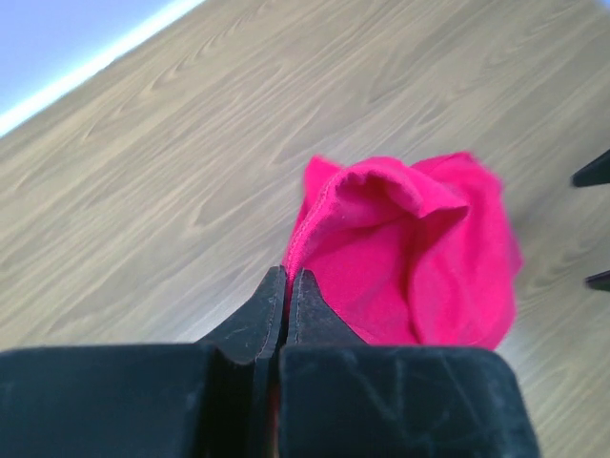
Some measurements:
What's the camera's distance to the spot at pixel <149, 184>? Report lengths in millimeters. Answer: About 418 mm from the camera.
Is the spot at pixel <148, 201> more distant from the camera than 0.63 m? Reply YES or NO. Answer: NO
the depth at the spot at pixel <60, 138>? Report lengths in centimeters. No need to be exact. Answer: I'd say 43 cm.
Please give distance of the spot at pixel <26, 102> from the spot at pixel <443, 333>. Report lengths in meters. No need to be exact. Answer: Around 0.53 m, point to point.
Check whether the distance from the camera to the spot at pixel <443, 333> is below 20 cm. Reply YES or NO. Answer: NO
